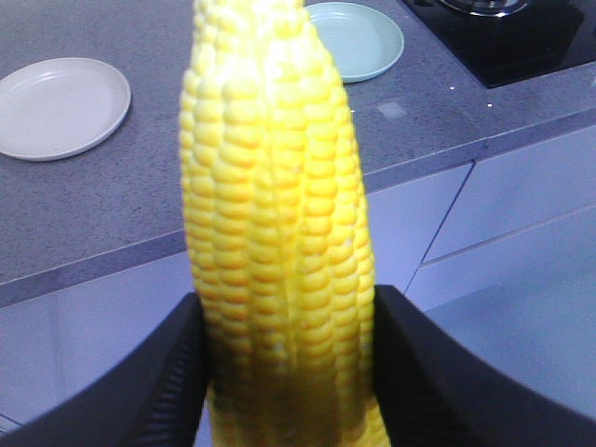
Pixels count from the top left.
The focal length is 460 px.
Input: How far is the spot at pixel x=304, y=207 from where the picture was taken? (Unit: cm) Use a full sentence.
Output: The spot at pixel x=304, y=207 has a depth from the camera of 9.3 centimetres.
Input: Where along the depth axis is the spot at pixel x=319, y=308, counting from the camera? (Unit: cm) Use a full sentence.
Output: The distance from the camera to the spot at pixel x=319, y=308 is 8.8 centimetres.
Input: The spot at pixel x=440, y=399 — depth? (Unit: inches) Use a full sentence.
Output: Seen from the camera, the spot at pixel x=440, y=399 lies at a depth of 2.9 inches.
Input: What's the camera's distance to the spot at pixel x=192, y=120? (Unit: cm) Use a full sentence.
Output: The distance from the camera to the spot at pixel x=192, y=120 is 9.4 centimetres.
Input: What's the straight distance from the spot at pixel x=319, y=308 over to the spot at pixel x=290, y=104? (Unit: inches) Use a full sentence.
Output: The actual distance between the spot at pixel x=319, y=308 and the spot at pixel x=290, y=104 is close to 1.6 inches.
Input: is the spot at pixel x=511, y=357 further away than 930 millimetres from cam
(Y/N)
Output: Y
